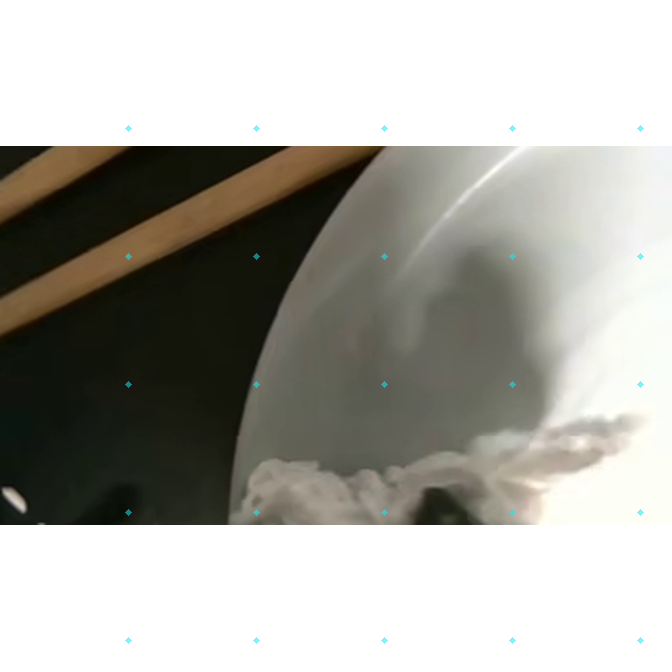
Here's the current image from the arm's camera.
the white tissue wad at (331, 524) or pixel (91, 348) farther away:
Pixel (91, 348)
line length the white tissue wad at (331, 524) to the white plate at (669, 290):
63 mm
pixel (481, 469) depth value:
102 mm
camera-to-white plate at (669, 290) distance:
102 mm
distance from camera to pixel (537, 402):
103 mm
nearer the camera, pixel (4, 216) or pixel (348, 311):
Pixel (348, 311)
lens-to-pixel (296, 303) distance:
98 mm
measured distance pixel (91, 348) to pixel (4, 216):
36 mm
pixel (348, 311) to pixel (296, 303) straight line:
9 mm
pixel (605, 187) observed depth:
97 mm
